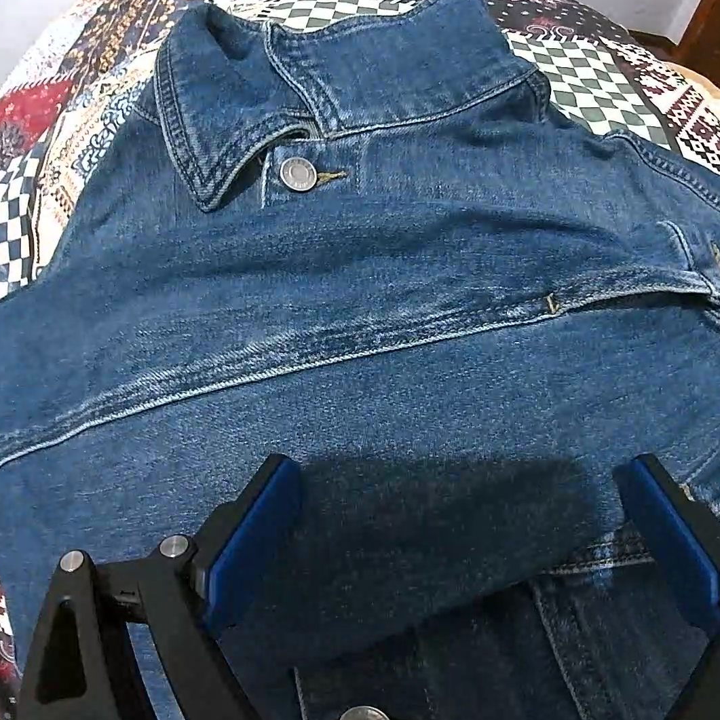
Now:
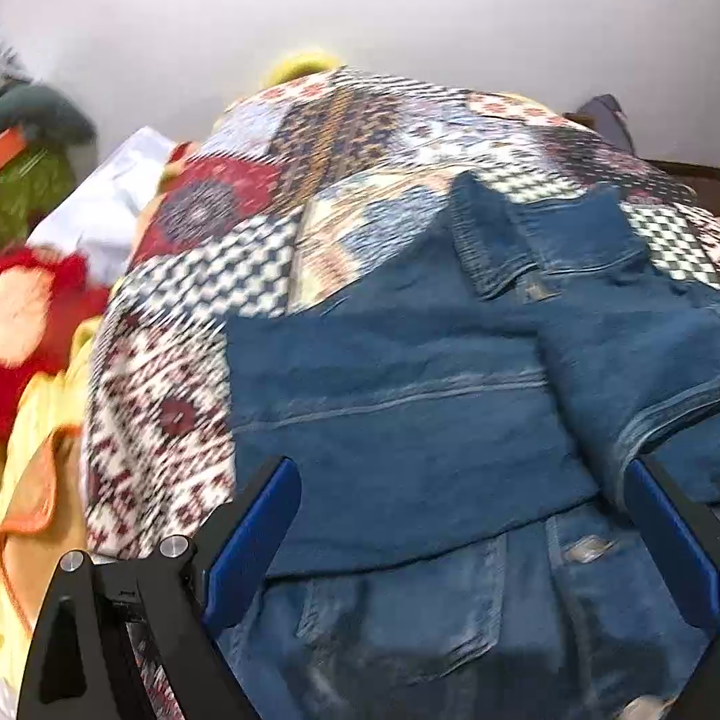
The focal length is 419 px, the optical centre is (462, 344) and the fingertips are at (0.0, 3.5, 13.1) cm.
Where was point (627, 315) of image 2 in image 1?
[479, 196]
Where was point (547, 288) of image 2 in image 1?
[324, 165]
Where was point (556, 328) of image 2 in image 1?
[313, 245]
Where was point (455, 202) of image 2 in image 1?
[164, 58]
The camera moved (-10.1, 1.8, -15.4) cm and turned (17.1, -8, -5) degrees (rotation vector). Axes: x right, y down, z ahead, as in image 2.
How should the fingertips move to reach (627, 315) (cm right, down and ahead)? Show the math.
In image 1: (479, 196)
Lens distortion: too large to triangulate
Estimated depth ≈ 31.4 cm
Right of the camera ≈ 13.1 cm
Down from the camera ≈ -2.4 cm
Offset = (right, down, depth) - fingertips = (13.1, -2.4, 31.4) - (0.0, 3.5, 13.1) = (13.1, -5.9, 18.3) cm
Between the fingers? no
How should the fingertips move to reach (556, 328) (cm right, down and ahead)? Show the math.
In image 1: (313, 245)
Lens distortion: small
With the camera's turn undone = (313, 245) rotated by (-17.1, 8, 5) degrees = (383, 364)
Parallax in x = 383 - 556 = -173 px
Pixels from centre = 383 - 462 = -79 px
Depth = (focal length × move right - pixels from centre × move ahead) / parallax = (419 × (-10.1) - (-79) × (-15.4)) / (-173) = (-4231.9 - 1216.6) / (-173) = -5448.5 / (-173) = 31.5 cm
Right of the camera ≈ 7.3 cm
Down from the camera ≈ -1.2 cm
Offset = (right, down, depth) - fingertips = (7.3, -1.2, 31.5) - (0.0, 3.5, 13.1) = (7.3, -4.7, 18.4) cm
Between the fingers? no
